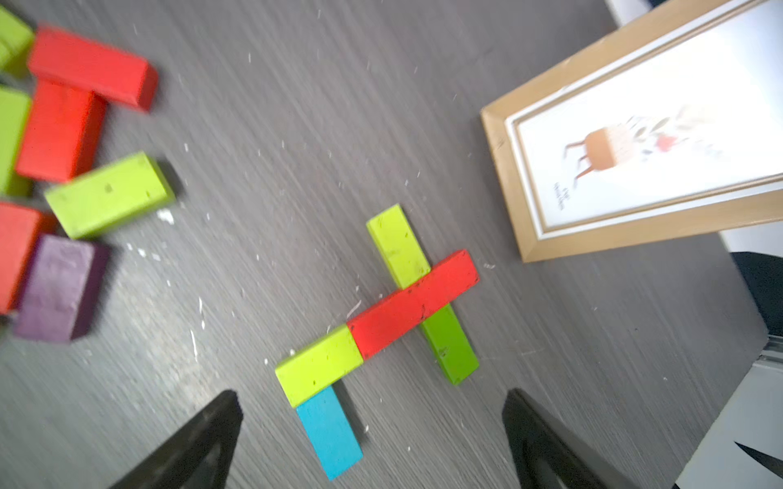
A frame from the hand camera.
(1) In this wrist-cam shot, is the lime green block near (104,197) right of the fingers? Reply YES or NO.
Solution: NO
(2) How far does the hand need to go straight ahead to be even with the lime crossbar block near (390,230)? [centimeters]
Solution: Approximately 14.2 cm.
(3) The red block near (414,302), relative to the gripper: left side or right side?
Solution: Hmm, right.
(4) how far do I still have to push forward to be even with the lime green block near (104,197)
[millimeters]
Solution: About 105 mm.
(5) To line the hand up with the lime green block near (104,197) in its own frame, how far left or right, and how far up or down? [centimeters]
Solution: Go 17.5 cm to the left and 3.6 cm up.
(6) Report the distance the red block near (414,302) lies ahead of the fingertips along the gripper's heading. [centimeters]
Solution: 11.9 cm ahead.
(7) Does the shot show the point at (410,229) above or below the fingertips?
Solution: The point at (410,229) appears above the fingertips in the shot.
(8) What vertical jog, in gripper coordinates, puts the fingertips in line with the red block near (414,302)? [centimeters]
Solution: The TCP, moving up or down in the gripper's frame to center on the red block near (414,302), needs to go 5.1 cm down.
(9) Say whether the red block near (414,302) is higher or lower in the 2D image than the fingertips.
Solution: In the 2D image, the red block near (414,302) appears higher than the fingertips.
